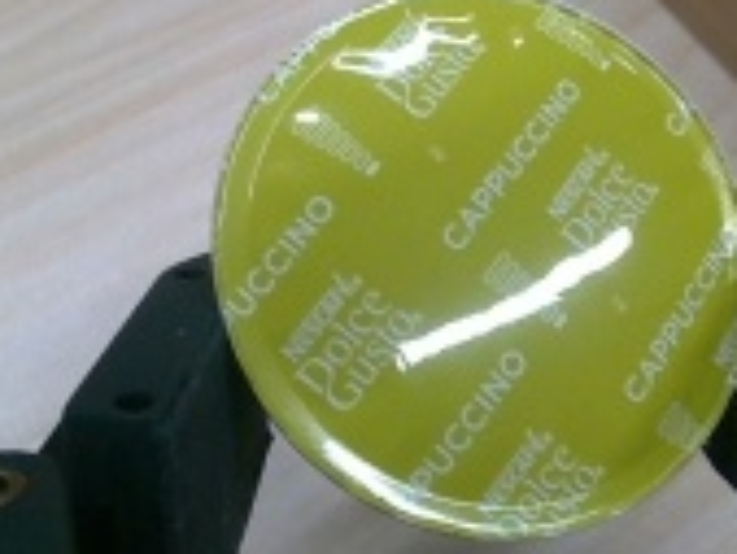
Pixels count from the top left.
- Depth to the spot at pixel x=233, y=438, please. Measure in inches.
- 3.5 in
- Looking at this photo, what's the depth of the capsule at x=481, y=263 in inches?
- 3.3 in
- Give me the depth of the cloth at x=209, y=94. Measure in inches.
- not in view
